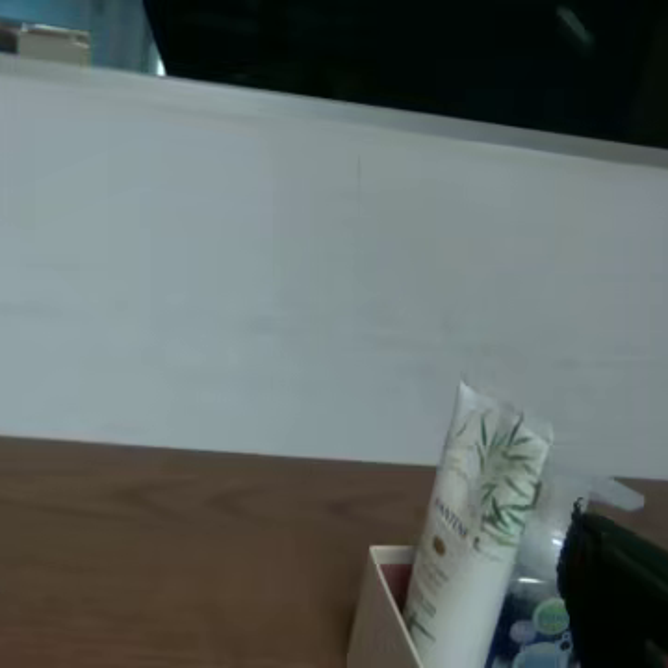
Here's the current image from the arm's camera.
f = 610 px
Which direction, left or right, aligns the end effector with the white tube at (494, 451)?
right
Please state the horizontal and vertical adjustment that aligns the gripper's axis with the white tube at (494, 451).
11.6 centimeters to the right, 11.1 centimeters down
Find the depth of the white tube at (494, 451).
around 29.8 centimeters
